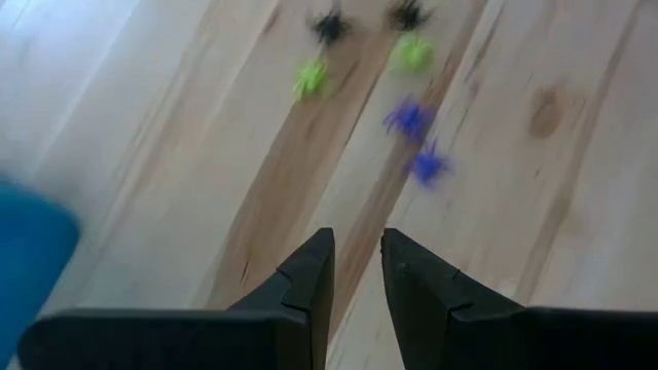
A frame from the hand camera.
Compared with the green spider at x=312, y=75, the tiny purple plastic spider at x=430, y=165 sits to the right in the photo.
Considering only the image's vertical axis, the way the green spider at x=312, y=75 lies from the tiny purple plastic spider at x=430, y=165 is up.
